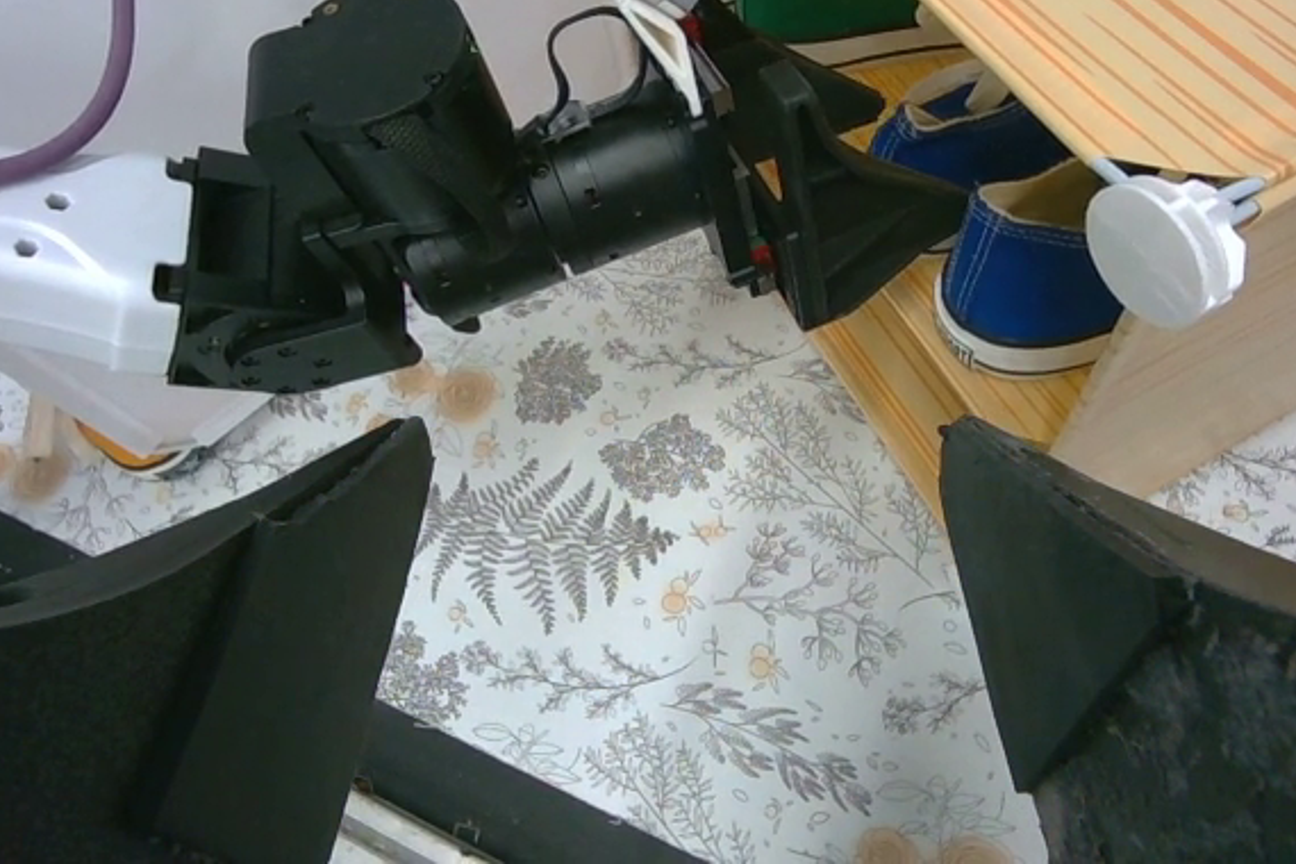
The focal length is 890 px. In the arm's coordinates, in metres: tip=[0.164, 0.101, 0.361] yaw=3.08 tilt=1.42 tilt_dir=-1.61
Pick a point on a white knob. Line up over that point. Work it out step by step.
White knob: at (1165, 244)
Where the gripper would land: (780, 723)
Offset right in the image ≈ 0.101 m
Offset up in the image ≈ 0.053 m
Image right, in the arm's axes = (cos(yaw), sin(yaw)) = (cos(3.08), sin(3.08)) = (-0.998, 0.062)
Image up, in the arm's axes = (-sin(yaw), cos(yaw)) = (-0.062, -0.998)
Move = offset right × image right + offset up × image up = 0.101 × (-0.998, 0.062) + 0.053 × (-0.062, -0.998) = (-0.104, -0.047) m
Target = tip + move = (0.164, 0.101) + (-0.104, -0.047) = (0.060, 0.054) m
Distance to move = √((-0.104)² + (-0.047)²) = 0.114 m
Lined up before the move (within 0.02 m)? 0.114 ≥ 0.02, so no
